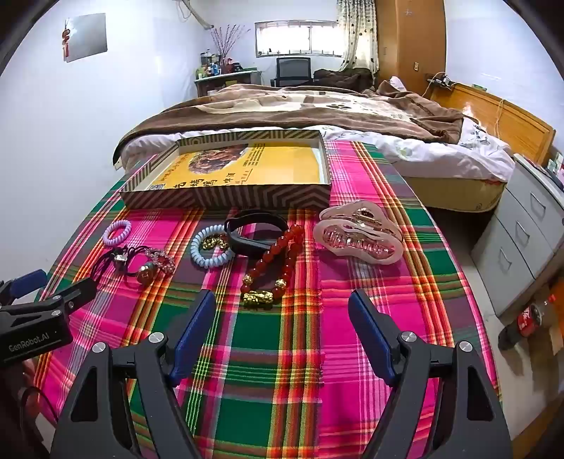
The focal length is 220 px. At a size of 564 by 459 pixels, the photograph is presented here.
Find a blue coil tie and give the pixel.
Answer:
(208, 252)

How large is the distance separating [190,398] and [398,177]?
0.415 meters

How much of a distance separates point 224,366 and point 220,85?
2.949 meters

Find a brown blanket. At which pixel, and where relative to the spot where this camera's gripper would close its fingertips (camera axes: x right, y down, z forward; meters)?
[282, 102], offset (0.011, -0.766, 0.893)

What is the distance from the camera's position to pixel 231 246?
0.207m

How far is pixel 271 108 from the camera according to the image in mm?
951

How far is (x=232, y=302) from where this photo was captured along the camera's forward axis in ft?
0.591

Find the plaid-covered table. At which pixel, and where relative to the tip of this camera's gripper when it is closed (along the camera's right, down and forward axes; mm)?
(282, 371), offset (1, 61, 7)

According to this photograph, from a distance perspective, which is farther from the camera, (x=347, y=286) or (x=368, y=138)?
(x=368, y=138)

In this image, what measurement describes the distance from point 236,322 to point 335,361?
8.4cm

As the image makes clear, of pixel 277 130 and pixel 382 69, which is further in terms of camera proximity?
pixel 382 69

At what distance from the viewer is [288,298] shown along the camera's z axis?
7.17 inches

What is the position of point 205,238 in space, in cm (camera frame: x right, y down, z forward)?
(-8.4, 0.2, 23.5)

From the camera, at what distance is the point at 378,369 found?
68 mm

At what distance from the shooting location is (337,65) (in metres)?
2.042

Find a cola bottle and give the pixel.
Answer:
(525,320)

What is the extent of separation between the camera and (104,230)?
26.3 centimetres

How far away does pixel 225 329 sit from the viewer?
0.531 feet

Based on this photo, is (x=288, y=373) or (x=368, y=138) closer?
(x=288, y=373)

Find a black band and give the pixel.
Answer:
(254, 230)

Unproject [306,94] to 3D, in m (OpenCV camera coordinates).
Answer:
(0.187, -1.010, 1.299)

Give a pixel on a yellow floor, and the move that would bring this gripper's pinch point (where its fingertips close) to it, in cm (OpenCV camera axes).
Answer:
[258, 167], offset (-3.7, -15.2, 22.2)

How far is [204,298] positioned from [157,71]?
232.9 cm
